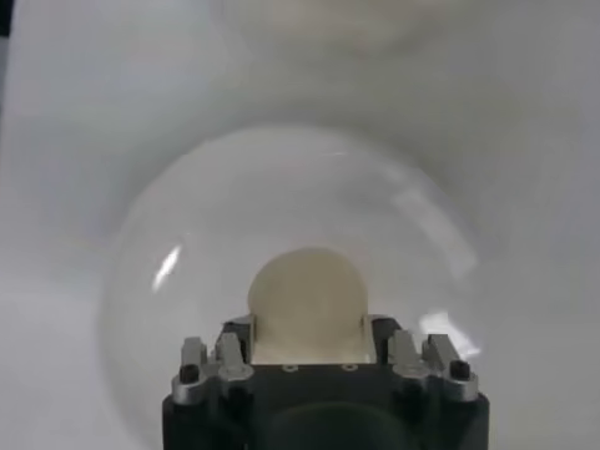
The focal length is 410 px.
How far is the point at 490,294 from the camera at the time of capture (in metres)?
0.378

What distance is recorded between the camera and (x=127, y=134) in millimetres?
340

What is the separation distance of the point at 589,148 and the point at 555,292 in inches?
5.37

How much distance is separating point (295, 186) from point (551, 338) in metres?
0.284

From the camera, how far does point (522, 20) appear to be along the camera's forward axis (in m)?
0.369

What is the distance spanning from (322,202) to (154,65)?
18.1 centimetres

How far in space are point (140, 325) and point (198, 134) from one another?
16.9 centimetres

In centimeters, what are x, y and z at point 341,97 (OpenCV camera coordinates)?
(3.5, -10.9, 35.6)

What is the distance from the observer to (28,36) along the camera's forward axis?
12.99 inches

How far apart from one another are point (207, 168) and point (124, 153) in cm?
7.4

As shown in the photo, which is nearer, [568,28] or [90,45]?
[90,45]

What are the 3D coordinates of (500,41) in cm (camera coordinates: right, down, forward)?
(17.8, -16.2, 36.8)

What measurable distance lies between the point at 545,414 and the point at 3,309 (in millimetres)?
504

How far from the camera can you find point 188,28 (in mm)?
340

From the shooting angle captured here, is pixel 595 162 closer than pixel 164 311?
No

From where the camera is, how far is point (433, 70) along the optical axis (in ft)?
1.192

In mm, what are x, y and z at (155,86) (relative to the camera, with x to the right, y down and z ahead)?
(-121, -115, 340)

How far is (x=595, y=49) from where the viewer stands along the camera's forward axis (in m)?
0.378

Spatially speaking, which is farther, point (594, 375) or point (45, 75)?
point (594, 375)

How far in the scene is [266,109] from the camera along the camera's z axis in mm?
350

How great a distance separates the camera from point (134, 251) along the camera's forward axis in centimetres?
33.0
